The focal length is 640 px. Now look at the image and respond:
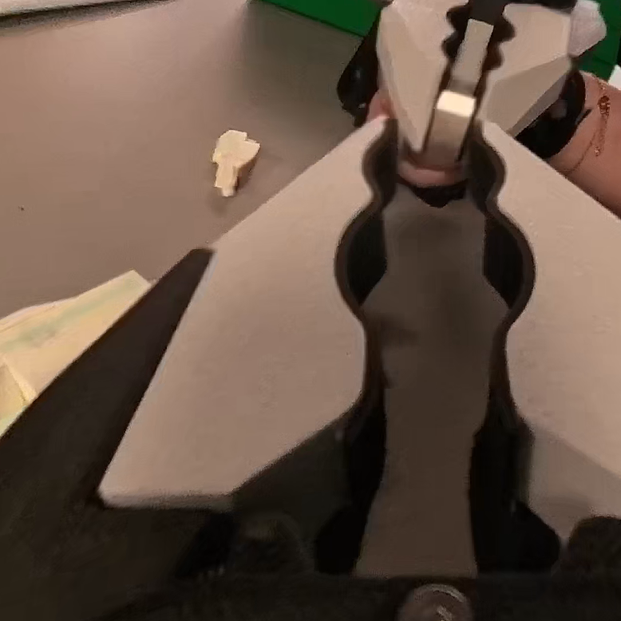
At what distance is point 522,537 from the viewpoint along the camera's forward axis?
19.7 cm

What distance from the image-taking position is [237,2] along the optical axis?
1.535ft

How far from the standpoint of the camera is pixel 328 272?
93 millimetres

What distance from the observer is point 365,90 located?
0.258 meters

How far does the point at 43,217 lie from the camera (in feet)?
0.848
